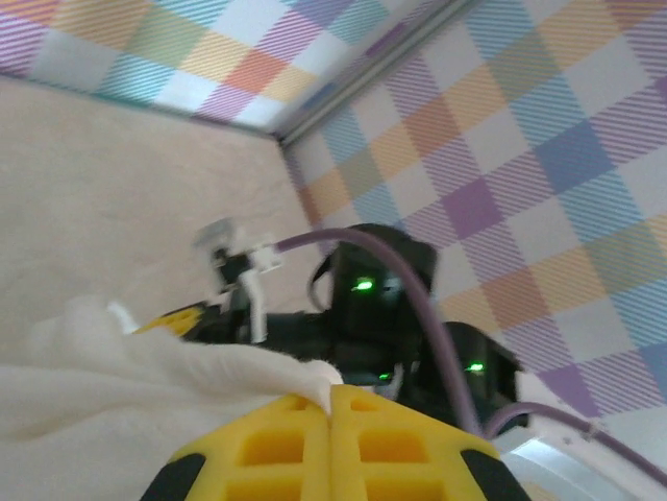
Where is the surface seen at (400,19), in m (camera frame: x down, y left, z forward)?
(-0.414, -0.130, 0.723)

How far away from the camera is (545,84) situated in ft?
2.15

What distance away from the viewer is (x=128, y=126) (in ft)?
1.99

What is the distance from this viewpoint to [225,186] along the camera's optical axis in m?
0.71

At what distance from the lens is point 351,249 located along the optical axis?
0.26m

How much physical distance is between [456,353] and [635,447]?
1.822 ft

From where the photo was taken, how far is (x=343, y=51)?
746 millimetres

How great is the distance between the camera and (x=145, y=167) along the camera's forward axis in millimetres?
599

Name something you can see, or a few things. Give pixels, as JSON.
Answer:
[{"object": "white cloth", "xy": [125, 365]}]

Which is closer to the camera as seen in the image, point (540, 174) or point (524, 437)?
point (524, 437)

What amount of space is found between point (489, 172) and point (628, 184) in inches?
8.02

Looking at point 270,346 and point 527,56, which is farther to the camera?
point 527,56

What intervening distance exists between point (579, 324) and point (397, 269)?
0.56m

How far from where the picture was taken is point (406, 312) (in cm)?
26.7

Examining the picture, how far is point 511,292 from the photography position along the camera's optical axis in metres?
0.71

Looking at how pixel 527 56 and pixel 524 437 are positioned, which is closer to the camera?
pixel 524 437

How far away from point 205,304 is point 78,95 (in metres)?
0.44

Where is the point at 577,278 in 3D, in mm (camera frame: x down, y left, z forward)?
(42, -400, 649)
